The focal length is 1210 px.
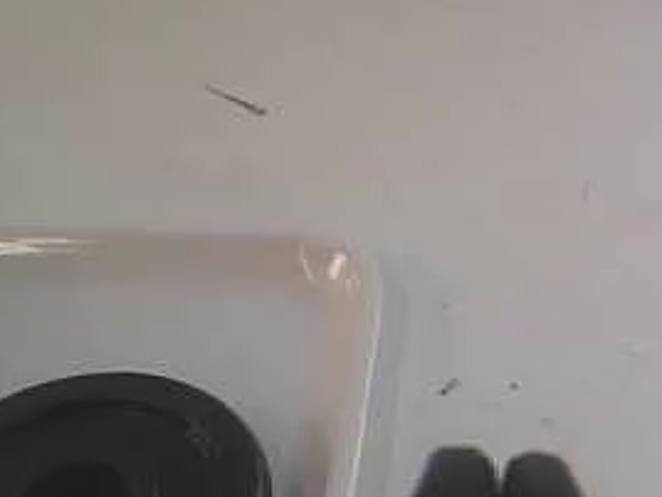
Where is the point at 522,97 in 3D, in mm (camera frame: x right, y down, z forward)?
(77, -61, 489)

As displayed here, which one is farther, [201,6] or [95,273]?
[201,6]

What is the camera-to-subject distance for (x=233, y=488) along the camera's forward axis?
32.8cm

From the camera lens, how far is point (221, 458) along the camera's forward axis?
1.105ft

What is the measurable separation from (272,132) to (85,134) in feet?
0.24

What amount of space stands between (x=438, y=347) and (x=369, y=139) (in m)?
0.12

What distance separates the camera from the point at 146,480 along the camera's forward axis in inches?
13.19

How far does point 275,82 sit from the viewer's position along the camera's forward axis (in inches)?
20.35

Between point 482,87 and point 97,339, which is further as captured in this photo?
point 482,87

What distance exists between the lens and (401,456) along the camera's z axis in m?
0.34

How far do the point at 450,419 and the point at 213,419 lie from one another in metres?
0.07

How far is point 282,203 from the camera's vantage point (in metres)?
0.45

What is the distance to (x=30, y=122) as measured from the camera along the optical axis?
20.09 inches

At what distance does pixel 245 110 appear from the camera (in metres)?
0.50

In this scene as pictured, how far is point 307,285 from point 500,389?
3.18 inches

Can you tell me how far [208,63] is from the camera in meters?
0.54

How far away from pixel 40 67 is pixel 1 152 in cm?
6.6

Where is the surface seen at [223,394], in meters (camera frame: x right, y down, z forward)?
(-0.031, 0.043, 0.373)

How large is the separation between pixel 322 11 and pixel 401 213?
16.7 centimetres

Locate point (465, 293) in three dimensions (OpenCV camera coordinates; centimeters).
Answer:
(4.4, 1.5, 39.6)
